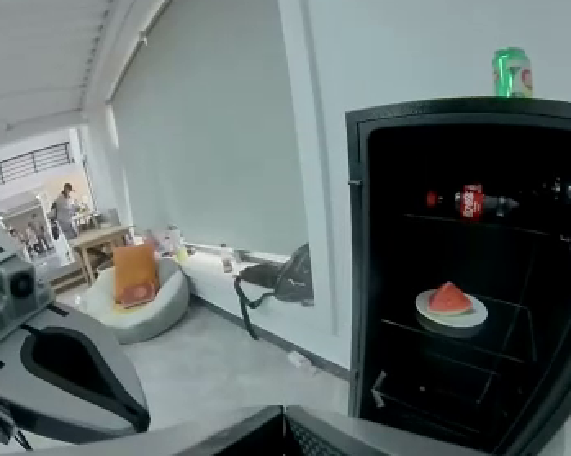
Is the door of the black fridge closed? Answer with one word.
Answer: No
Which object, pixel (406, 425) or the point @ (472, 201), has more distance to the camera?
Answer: Pixel (406, 425).
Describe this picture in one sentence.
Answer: An open black fridge holding a bottle and a plate with a piece of watermelon stands in a bright room, with a round light-colored seat and a black bag by the wall.
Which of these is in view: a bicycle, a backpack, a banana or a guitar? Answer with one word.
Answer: Backpack
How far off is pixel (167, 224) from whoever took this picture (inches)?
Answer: Approx. 89.0 inches.
